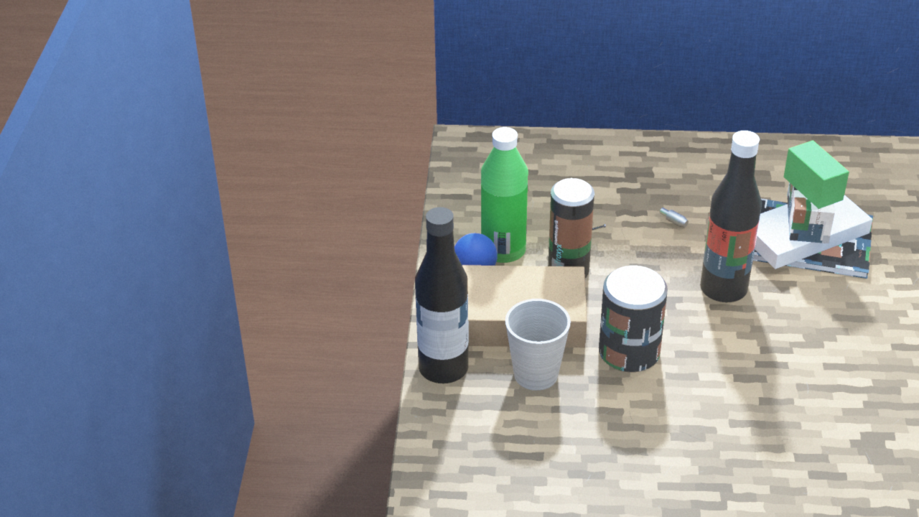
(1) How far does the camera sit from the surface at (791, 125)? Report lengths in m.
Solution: Approx. 2.26 metres
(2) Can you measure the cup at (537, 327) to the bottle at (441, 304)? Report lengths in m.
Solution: Approx. 0.14 metres
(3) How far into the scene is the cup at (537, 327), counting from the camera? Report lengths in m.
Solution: Approx. 1.69 metres
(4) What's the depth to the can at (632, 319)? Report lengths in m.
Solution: Approx. 1.64 metres
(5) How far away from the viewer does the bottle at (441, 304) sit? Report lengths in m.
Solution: Approx. 1.60 metres
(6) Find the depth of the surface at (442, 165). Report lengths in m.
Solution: Approx. 2.01 metres
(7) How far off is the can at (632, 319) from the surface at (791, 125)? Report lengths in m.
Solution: Approx. 0.75 metres
